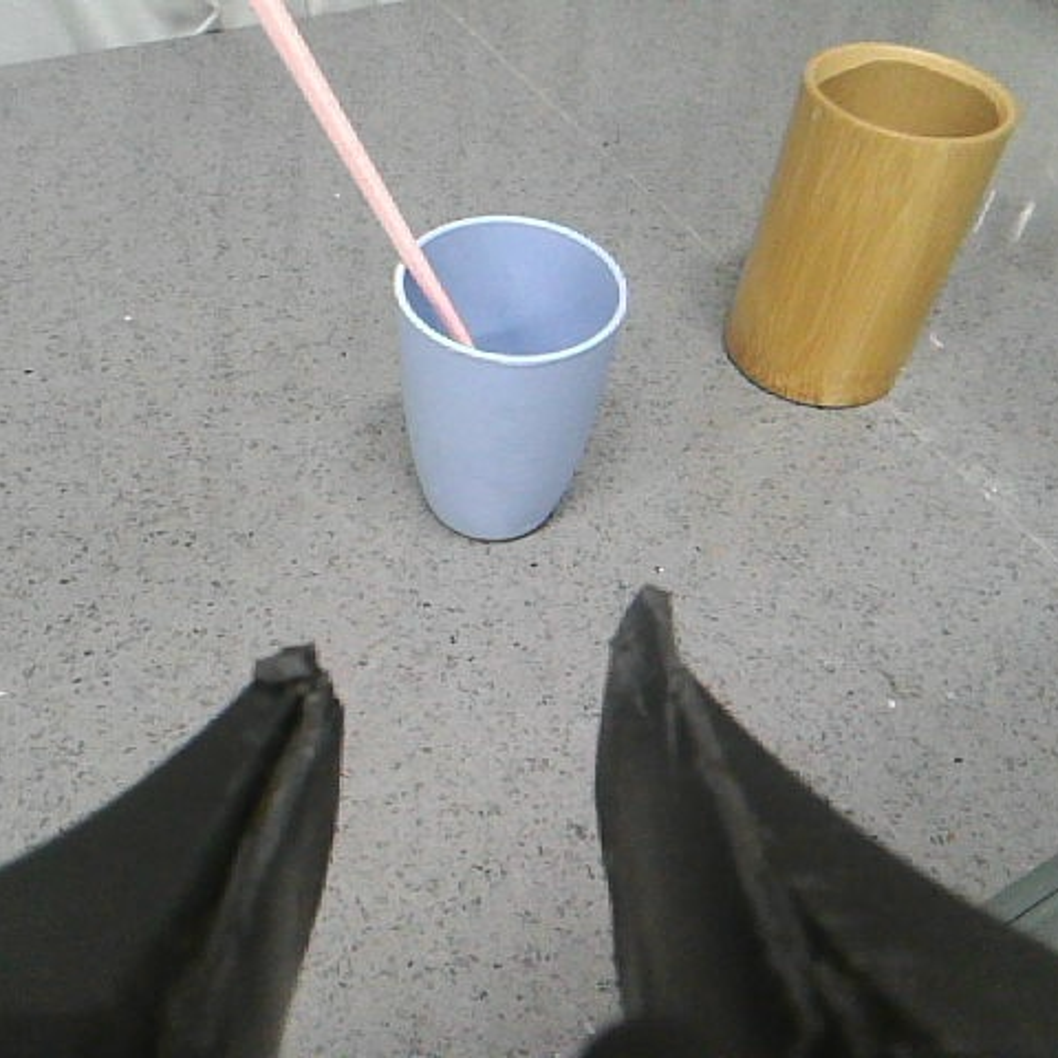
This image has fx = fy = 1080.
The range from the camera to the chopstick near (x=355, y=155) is 0.33 m.
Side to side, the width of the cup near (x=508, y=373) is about 0.07 m.
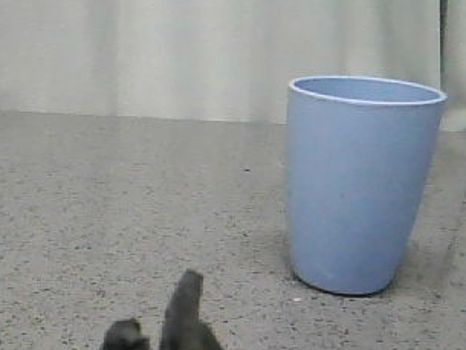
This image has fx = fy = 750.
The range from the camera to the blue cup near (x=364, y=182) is 0.37 m.
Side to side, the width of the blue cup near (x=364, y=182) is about 0.07 m.
